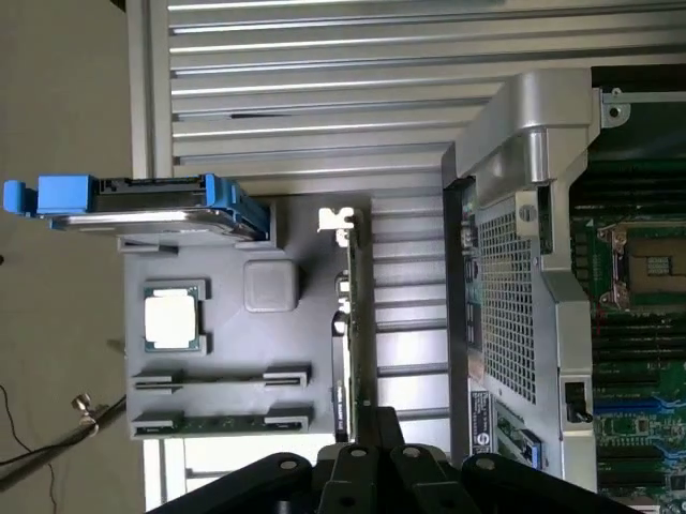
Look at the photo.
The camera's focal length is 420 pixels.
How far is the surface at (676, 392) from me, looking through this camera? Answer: The camera is 35.5 cm from the surface at (676, 392).
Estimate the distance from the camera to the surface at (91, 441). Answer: 121.8 cm, roughly.
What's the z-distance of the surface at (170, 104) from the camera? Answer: 38.2 cm.
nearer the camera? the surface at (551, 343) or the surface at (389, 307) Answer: The surface at (551, 343), I think.
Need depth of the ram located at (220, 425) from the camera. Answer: About 35.1 cm.
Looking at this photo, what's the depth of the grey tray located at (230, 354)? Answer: It's 36.4 cm away.
